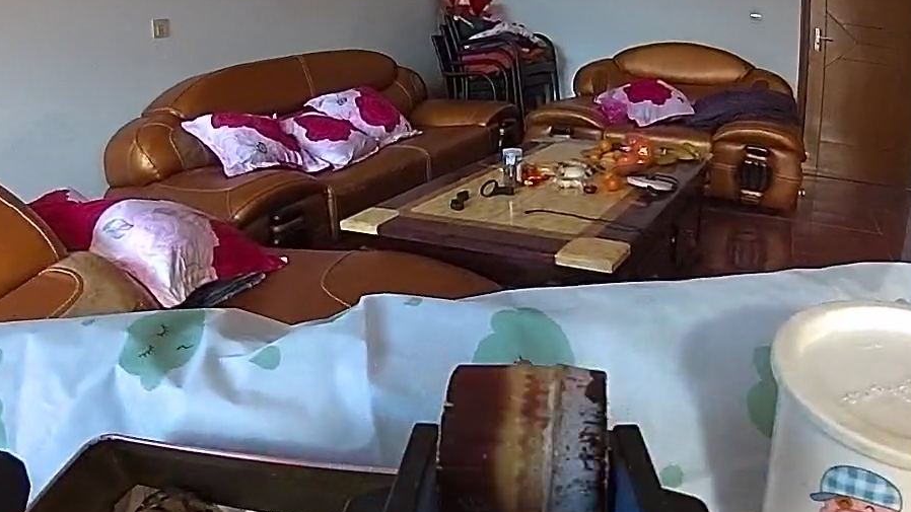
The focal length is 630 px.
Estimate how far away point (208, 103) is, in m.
2.401
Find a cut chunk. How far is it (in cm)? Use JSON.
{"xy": [523, 447], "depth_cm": 10.6}
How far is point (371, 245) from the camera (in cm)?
163.5
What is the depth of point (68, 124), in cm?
200.5
